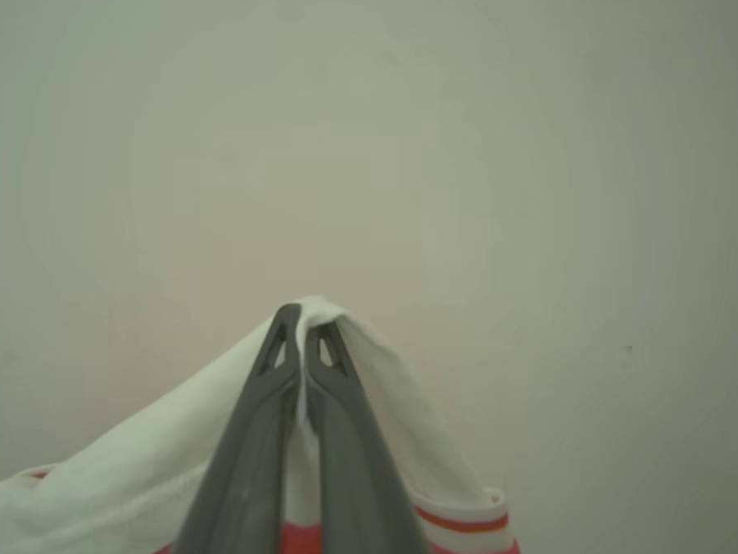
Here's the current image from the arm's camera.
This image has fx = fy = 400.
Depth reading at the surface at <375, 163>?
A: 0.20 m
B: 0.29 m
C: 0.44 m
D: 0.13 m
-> B
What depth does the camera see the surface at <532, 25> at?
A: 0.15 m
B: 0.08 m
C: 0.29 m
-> C
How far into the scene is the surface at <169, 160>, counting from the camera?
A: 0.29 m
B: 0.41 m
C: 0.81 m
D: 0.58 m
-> A
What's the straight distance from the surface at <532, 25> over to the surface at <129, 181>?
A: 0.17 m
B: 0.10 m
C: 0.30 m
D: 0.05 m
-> C
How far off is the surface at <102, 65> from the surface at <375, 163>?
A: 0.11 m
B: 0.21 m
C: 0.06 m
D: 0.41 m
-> B
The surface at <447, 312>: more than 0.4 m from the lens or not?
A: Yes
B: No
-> B
